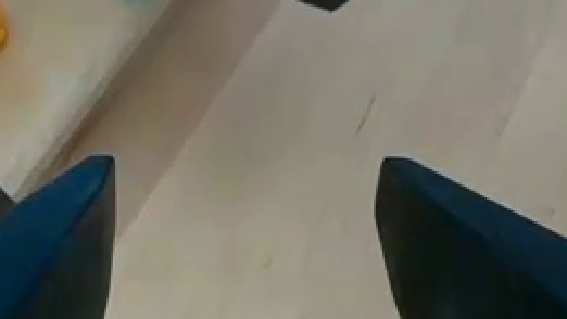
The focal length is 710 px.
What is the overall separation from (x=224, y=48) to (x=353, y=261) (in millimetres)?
134

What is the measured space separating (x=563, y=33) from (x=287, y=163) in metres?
0.178

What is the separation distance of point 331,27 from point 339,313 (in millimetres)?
159

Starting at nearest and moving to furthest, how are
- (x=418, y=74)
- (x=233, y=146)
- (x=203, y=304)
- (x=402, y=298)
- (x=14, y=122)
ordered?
(x=402, y=298) < (x=14, y=122) < (x=203, y=304) < (x=233, y=146) < (x=418, y=74)

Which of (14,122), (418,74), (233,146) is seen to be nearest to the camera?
(14,122)

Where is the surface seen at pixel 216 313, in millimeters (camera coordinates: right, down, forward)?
(-33, 72, 341)

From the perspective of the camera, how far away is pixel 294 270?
1.157ft

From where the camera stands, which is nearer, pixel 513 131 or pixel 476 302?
pixel 476 302

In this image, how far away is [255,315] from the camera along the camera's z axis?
34.3cm

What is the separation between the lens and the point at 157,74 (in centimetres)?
38.4

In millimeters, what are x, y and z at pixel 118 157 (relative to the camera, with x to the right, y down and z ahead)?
(-87, -1, 364)

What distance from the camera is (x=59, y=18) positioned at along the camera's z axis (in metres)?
0.341

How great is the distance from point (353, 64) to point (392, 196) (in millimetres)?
300

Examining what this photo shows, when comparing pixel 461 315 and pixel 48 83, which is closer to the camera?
pixel 461 315

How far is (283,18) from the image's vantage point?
40.5cm

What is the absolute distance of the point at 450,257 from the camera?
0.287ft

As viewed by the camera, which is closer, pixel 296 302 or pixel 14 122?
pixel 14 122

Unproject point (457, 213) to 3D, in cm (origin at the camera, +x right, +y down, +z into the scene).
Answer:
(2.0, 0.6, 8.9)

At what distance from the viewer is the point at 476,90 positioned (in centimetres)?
39.9

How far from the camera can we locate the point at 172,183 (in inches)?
14.26

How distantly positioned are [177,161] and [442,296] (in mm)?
287

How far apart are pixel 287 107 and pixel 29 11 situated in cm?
14.6

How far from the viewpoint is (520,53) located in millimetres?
411
